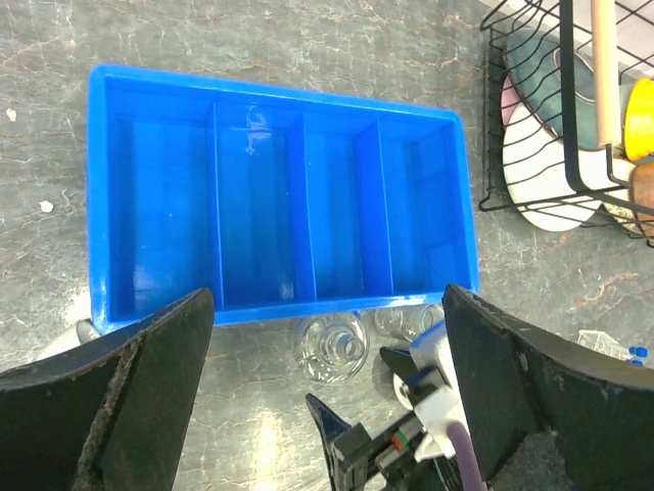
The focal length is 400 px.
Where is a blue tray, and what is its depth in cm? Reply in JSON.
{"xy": [291, 202], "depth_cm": 41.8}
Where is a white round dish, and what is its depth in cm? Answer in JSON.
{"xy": [532, 153], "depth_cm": 51.0}
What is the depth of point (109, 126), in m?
0.30
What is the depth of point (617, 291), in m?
0.64
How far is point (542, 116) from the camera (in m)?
0.51
